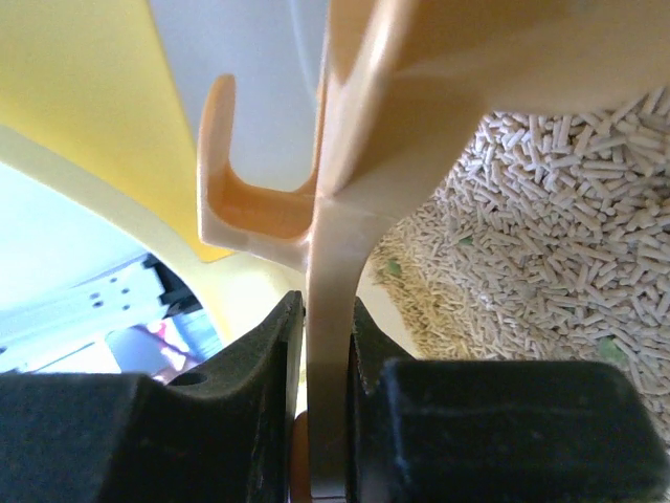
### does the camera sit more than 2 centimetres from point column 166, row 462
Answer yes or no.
yes

